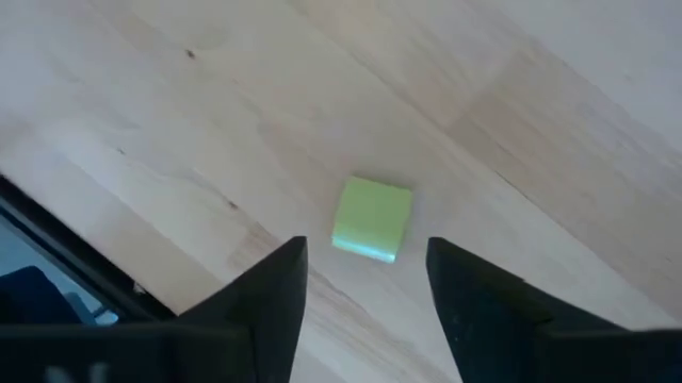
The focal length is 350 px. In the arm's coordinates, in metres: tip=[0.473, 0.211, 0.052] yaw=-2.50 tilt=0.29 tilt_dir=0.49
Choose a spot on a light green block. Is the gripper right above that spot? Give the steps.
Light green block: pixel (375, 205)
Where the gripper would land: (396, 200)
Error right in the picture: about -0.010 m
Error up in the picture: about -0.003 m
Picture right, in the arm's axes = (cos(yaw), sin(yaw)) = (cos(-2.50), sin(-2.50)) = (-0.801, -0.598)
Picture up, in the arm's axes = (-sin(yaw), cos(yaw)) = (0.598, -0.801)
Move = error right * picture right + error up * picture up = -0.010 * (-0.801, -0.598) + (-0.003) * (0.598, -0.801) = (0.006, 0.008) m
Goal = tip + move = (0.473, 0.211) + (0.006, 0.008) = (0.479, 0.219) m
Distance to move = sqrt(0.006^2 + 0.008^2) = 0.010 m
Lined up (within 0.02 m)? 0.010 < 0.02, so yes
